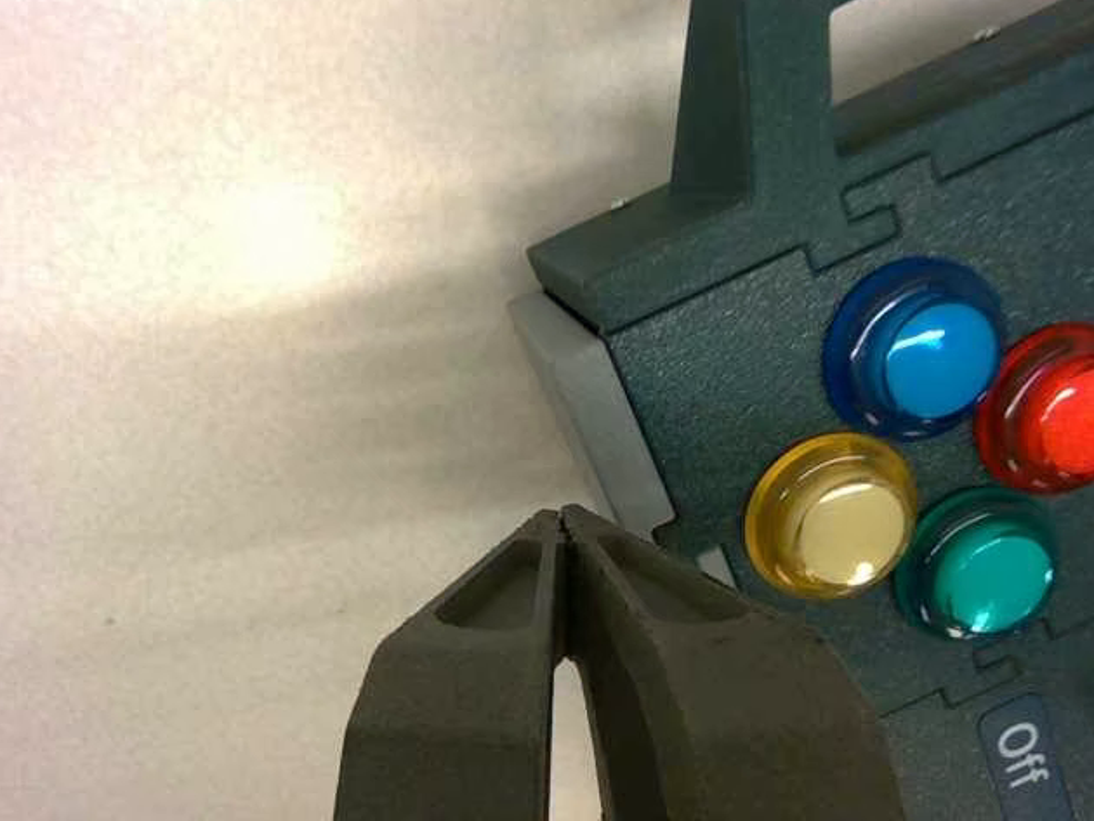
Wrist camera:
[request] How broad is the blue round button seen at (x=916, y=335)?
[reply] 29 millimeters
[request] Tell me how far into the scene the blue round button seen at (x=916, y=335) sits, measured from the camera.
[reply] 125 millimeters
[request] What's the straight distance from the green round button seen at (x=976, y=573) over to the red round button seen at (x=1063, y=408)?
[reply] 34 millimeters
